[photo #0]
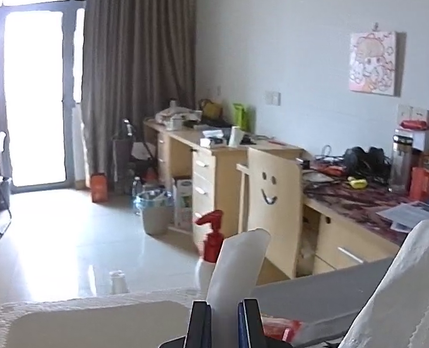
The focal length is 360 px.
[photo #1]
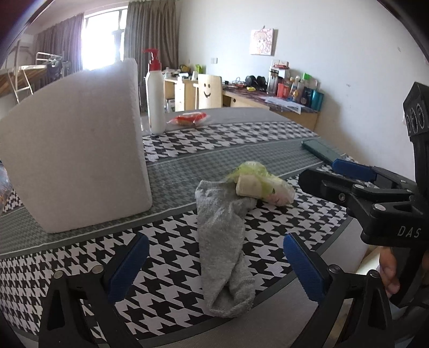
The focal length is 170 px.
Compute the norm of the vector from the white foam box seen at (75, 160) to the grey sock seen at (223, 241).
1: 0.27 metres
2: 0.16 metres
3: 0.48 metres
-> 2
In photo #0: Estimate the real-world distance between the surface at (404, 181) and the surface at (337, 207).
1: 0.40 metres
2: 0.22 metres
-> 1
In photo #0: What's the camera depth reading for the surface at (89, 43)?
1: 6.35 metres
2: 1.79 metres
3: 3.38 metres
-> 3
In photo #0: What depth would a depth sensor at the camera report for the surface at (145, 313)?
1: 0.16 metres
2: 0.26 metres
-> 2
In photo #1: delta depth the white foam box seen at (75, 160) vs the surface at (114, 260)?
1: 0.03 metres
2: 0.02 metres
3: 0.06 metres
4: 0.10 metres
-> 1
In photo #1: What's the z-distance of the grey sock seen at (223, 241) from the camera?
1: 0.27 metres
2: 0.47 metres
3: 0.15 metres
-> 3
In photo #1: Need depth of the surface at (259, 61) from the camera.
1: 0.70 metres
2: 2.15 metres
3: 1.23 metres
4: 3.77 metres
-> 3
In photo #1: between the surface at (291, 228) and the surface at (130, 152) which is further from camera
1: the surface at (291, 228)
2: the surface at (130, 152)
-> 1
